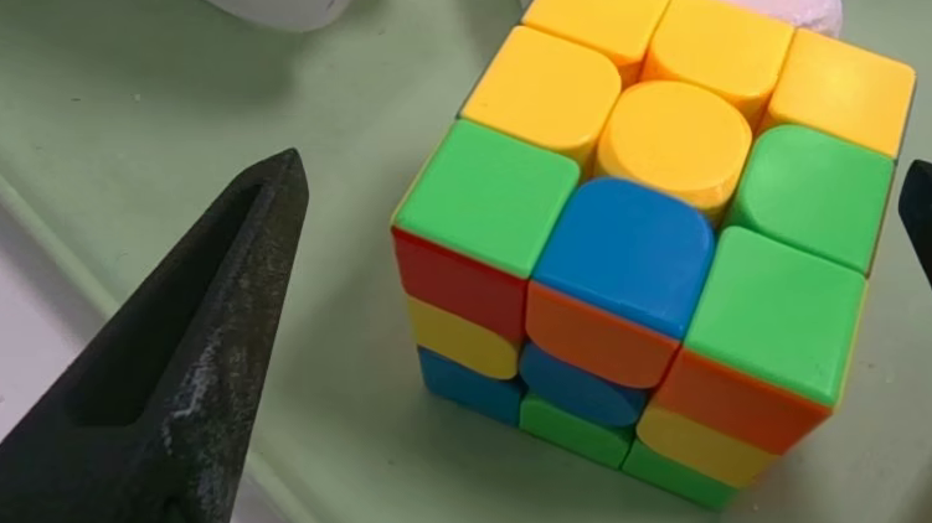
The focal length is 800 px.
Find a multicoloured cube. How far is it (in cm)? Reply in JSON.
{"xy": [637, 221], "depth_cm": 9.6}
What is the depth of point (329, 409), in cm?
14.0
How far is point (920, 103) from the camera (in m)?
0.183
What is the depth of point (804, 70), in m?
0.111
